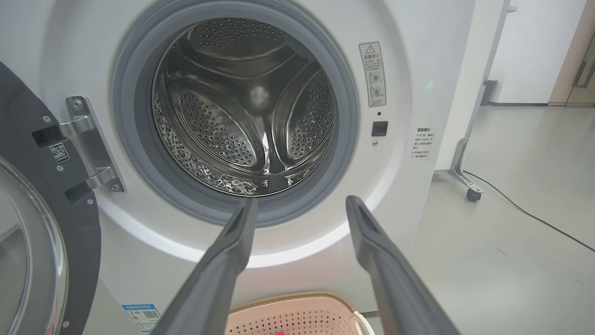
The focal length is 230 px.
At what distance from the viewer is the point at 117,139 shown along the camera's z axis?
297mm

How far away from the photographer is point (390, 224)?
0.363 meters

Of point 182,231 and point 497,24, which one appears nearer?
point 182,231

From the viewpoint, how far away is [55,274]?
0.180 metres

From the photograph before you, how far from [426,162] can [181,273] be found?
420 millimetres

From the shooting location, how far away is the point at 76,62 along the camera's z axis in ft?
0.815

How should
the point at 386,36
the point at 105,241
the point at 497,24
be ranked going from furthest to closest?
the point at 497,24
the point at 105,241
the point at 386,36

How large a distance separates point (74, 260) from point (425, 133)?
0.453m

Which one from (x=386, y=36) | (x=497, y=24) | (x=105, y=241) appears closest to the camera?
(x=386, y=36)

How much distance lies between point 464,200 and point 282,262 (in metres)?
0.927

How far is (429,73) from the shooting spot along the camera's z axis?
247 mm

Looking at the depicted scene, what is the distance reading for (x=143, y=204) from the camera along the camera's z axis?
0.343 m

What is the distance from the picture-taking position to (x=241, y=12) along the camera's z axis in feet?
0.792

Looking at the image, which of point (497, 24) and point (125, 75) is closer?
point (125, 75)

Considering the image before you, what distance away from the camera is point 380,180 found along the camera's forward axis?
0.313m

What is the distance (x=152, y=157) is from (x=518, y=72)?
121.53 inches

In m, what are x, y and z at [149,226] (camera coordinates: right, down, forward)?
(-0.236, 0.078, 0.360)

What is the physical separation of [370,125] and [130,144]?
31.6cm

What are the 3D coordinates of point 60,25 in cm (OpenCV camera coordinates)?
(-25.1, -16.2, 22.3)

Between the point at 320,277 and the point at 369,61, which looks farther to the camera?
the point at 320,277

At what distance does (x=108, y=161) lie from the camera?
30.5 cm

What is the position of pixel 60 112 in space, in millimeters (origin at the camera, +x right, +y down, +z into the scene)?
(-295, -81, 269)

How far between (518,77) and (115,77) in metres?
3.111
